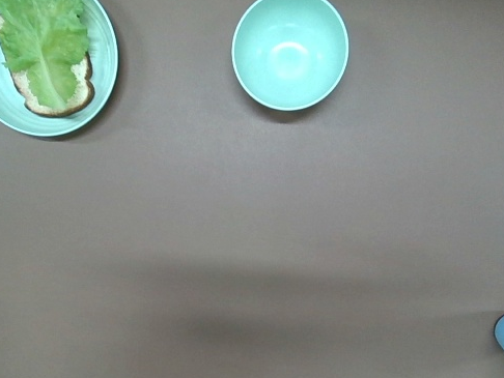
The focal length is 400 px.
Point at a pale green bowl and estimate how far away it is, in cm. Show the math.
Location: (290, 44)
Opposite edges: (232, 51), (347, 51)
Span in the image = 347 - 232 = 115 px
Actual span ≈ 13.5 cm
Distance from the camera = focal length × actual span / span in the image = 400 × 13.5 / 115 = 47.0 cm
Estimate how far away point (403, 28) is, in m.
0.502
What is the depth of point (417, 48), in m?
0.505
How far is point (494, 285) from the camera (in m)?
0.547
